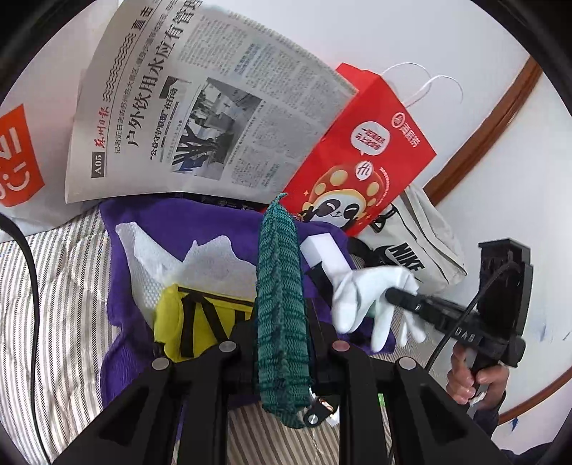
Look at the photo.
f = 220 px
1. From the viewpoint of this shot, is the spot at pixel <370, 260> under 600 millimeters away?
yes
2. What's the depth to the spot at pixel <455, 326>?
approximately 13.2 centimeters
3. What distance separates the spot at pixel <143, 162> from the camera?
approximately 16.0 centimeters
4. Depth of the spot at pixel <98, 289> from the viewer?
approximately 14.9 centimeters
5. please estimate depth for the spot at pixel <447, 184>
approximately 54.8 centimeters
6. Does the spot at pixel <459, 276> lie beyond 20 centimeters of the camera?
yes
